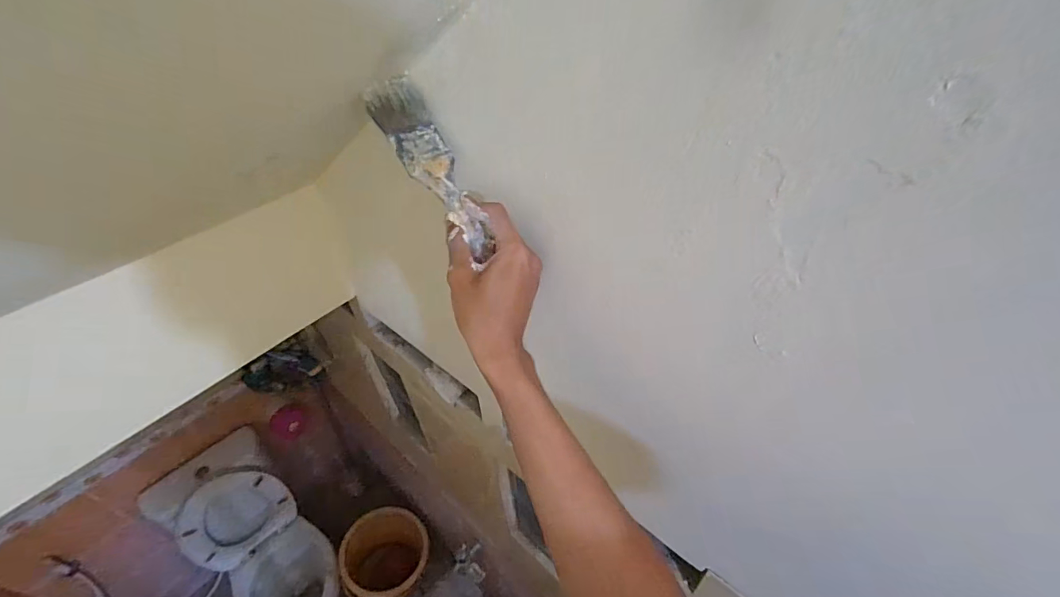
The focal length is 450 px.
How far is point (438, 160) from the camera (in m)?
0.383
